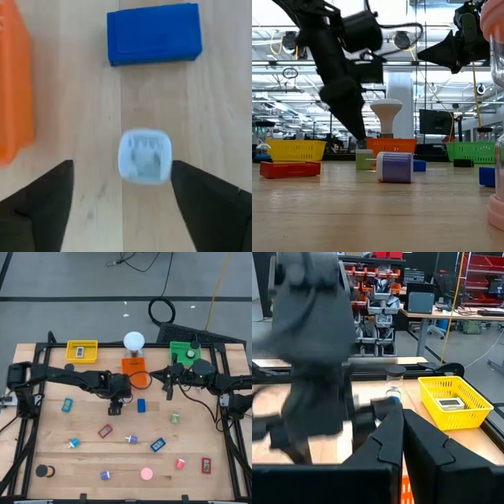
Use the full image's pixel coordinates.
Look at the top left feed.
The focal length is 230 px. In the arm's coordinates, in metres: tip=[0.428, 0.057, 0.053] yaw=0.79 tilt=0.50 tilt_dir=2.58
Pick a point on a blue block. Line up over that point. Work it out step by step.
Blue block: at (153, 34)
Spot straight below the gripper: (124, 165)
Gap right in the image ≈ 0.020 m
Gap up in the image ≈ 0.085 m
Image right, in the arm's axes = (cos(yaw), sin(yaw)) = (cos(0.79), sin(0.79)) = (0.704, 0.710)
Image up, in the arm's axes = (-sin(yaw), cos(yaw)) = (-0.710, 0.704)
Move = gap right * image right + gap up * image up = 0.020 * (0.704, 0.710) + 0.085 * (-0.710, 0.704) = (-0.046, 0.074) m
Goal = tip + move = (0.428, 0.057) + (-0.046, 0.074) = (0.382, 0.131) m
Length of the move = sqrt((-0.046)^2 + 0.074^2) = 0.087 m
Already lined up (within 0.02 m)? 0.087 >= 0.02, so no
